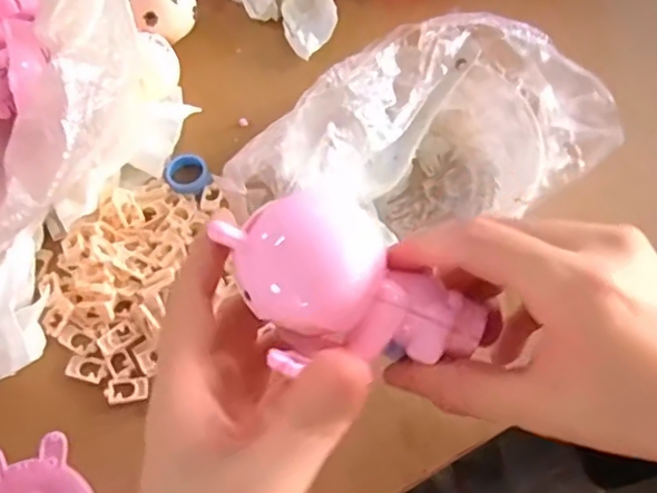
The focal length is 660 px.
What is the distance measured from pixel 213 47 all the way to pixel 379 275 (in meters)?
0.312

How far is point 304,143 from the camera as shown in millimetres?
390

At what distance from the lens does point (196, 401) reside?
220 mm

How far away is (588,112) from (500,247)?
0.684 ft

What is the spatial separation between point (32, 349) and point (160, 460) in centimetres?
15.4

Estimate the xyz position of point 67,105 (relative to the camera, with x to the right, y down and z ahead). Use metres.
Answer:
(-0.134, -0.073, 0.338)

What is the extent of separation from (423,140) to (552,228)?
211mm

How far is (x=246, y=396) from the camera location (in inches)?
10.02

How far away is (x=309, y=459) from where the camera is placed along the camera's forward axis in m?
0.198

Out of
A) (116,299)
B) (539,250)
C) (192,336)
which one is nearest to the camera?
(539,250)

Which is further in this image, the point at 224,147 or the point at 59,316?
the point at 224,147

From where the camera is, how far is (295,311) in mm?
234

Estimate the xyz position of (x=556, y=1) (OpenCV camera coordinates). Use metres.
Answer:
(0.176, -0.190, 0.503)

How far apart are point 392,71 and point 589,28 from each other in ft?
0.647

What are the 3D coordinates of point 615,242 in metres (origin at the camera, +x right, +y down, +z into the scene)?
(0.094, -0.002, 0.216)

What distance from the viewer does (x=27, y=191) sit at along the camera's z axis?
33.2 cm

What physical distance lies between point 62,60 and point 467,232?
23.1cm

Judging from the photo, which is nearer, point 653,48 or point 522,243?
point 522,243

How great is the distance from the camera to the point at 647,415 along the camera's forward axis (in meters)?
0.216

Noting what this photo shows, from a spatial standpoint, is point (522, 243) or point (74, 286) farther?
point (74, 286)

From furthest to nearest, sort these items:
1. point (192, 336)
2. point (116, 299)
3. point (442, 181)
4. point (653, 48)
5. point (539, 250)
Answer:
point (653, 48), point (442, 181), point (116, 299), point (192, 336), point (539, 250)

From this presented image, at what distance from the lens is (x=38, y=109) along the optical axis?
0.349m

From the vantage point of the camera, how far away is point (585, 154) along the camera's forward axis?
384 millimetres
